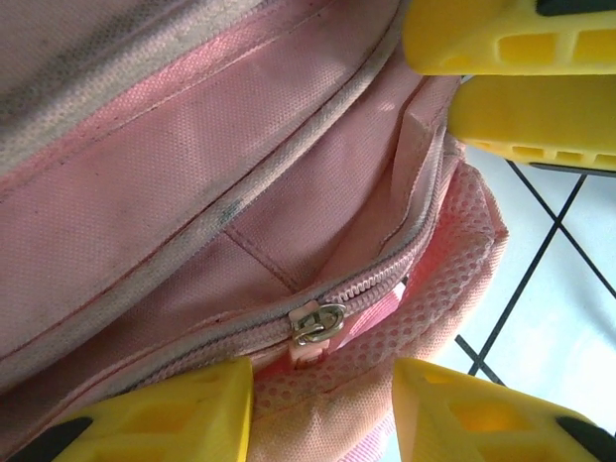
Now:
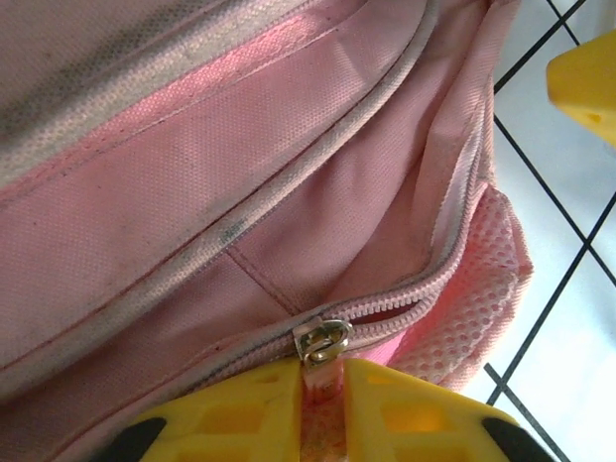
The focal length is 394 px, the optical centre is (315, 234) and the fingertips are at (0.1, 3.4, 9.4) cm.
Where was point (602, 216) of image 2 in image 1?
[571, 195]
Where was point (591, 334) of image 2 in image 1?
[564, 310]
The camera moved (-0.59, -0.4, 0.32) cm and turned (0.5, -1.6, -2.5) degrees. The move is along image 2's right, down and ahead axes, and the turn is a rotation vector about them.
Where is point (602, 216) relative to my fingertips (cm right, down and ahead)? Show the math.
Match in image 1: (571, 195)
Lens distortion: small
Corrected for the turn = (571, 195) rotated by (-0.5, 1.6, 2.5) degrees = (588, 209)
Shift in x = 588 - 602 = -14 px
Pixels from centre = 588 - 315 = 273 px
Depth = (focal length * move right - pixels from centre * move ahead) / shift = (394 * (-0.59) - 273 * 0.32) / (-14) = (-232.46 - 87.36) / (-14) = -319.82 / (-14) = 22.8 cm
Right of the camera ~ 16.8 cm
Down from the camera ~ -1.0 cm
Offset = (right, down, depth) - fingertips = (16.8, -1.0, 22.8) - (0.1, 3.4, 9.4) = (16.7, -4.4, 13.4) cm
Between the fingers? no
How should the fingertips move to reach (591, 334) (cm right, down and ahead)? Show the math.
Match in image 1: (564, 310)
Lens distortion: small
Corrected for the turn = (564, 310) rotated by (-0.5, 1.6, 2.5) degrees = (576, 326)
Shift in x = 576 - 591 = -15 px
Pixels from centre = 576 - 315 = 261 px
Depth = (focal length * move right - pixels from centre * move ahead) / shift = (394 * (-0.59) - 261 * 0.32) / (-15) = (-232.46 - 83.52) / (-15) = -315.98 / (-15) = 21.1 cm
Right of the camera ~ 15.0 cm
Down from the camera ~ 5.5 cm
Offset = (right, down, depth) - fingertips = (15.0, 5.5, 21.1) - (0.1, 3.4, 9.4) = (14.9, 2.1, 11.7) cm
Between the fingers? no
